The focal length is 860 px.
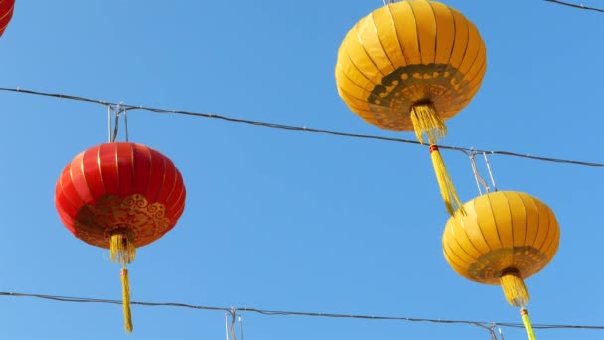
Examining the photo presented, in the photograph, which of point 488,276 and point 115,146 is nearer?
point 115,146

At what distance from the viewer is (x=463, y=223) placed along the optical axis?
20.6ft

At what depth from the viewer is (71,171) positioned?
5152mm

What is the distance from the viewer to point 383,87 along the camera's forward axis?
5.21 metres

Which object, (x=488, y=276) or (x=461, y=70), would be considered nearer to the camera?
(x=461, y=70)

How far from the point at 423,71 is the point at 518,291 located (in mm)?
2213

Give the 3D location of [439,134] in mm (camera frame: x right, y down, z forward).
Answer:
(864, -221, 5422)

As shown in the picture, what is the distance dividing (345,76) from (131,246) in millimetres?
1719

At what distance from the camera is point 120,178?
506 cm

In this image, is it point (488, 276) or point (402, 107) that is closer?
point (402, 107)

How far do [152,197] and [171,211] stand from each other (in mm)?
238

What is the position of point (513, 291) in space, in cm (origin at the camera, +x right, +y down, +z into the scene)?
(158, 91, 647)

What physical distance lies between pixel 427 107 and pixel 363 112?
0.41 metres

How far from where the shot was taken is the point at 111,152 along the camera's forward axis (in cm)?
513

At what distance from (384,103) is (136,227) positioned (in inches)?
67.8

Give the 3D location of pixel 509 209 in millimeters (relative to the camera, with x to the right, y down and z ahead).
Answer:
(1486, 282, 6199)

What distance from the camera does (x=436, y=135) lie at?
17.7ft

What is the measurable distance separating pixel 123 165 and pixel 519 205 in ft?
9.37

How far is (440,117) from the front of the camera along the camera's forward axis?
5520mm

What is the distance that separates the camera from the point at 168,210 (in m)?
5.35

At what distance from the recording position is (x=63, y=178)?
204 inches
